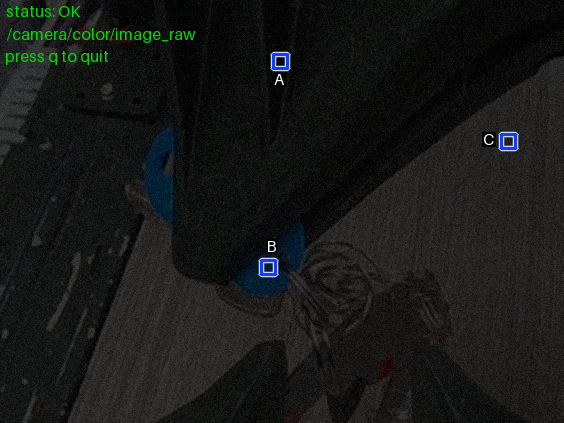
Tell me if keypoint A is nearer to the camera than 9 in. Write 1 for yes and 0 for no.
1
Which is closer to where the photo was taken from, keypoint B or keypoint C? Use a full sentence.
Keypoint B and keypoint C differ in depth, and the closer of them is keypoint B.
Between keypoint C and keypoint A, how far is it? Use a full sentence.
distance from keypoint A to keypoint C is roughly 12.5 in
